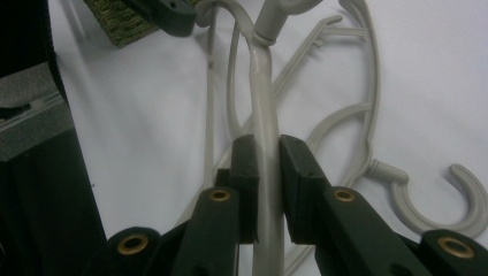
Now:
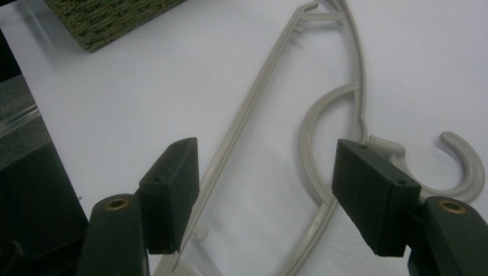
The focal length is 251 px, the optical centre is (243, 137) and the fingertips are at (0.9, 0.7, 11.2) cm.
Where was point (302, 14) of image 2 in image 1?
[323, 27]
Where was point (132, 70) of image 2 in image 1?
[154, 68]
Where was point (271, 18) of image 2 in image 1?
[293, 29]
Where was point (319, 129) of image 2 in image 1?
[325, 144]
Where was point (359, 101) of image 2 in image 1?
[369, 123]
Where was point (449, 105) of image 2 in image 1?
[464, 136]
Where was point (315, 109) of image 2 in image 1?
[325, 124]
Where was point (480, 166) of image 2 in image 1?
[486, 203]
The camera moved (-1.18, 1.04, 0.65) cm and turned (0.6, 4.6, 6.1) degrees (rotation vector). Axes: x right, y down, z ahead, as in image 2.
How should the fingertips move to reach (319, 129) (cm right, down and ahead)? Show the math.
Match in image 1: (325, 144)
Lens distortion: small
Without the rotation = (325, 144) rotated by (-0.6, -4.6, -6.1) degrees = (304, 139)
Disparity in x = 304 - 319 = -15 px
Pixels from centre = 304 - 243 = 61 px
Depth = (focal length * move right - pixels from centre * move ahead) / disparity = (251 * (-1.18) - 61 * 0.65) / (-15) = (-296.18 - 39.65) / (-15) = -335.83 / (-15) = 22.4 cm
Right of the camera = (x - centre x) * depth / focal length = (319 - 243) * 22.4 / 251 = 6.8 cm
Down from the camera = (y - centre y) * depth / focal length = (129 - 137) * 22.4 / 251 = -0.7 cm
Offset = (right, down, depth) - fingertips = (6.8, -0.7, 22.4) - (0.9, 0.7, 11.2) = (5.9, -1.4, 11.2) cm
Would the fingertips close on that exact spot? no
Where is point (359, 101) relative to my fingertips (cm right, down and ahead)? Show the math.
Match in image 1: (369, 123)
Lens distortion: small
Without the rotation = (369, 123) rotated by (-0.6, -4.6, -6.1) degrees = (343, 114)
Disparity in x = 343 - 359 = -16 px
Pixels from centre = 343 - 243 = 100 px
Depth = (focal length * move right - pixels from centre * move ahead) / disparity = (251 * (-1.18) - 100 * 0.65) / (-16) = (-296.18 - 65) / (-16) = -361.18 / (-16) = 22.6 cm
Right of the camera = (x - centre x) * depth / focal length = (359 - 243) * 22.6 / 251 = 10.4 cm
Down from the camera = (y - centre y) * depth / focal length = (101 - 137) * 22.6 / 251 = -3.2 cm
Offset = (right, down, depth) - fingertips = (10.4, -3.2, 22.6) - (0.9, 0.7, 11.2) = (9.5, -3.9, 11.4) cm
Would the fingertips close on that exact spot? no
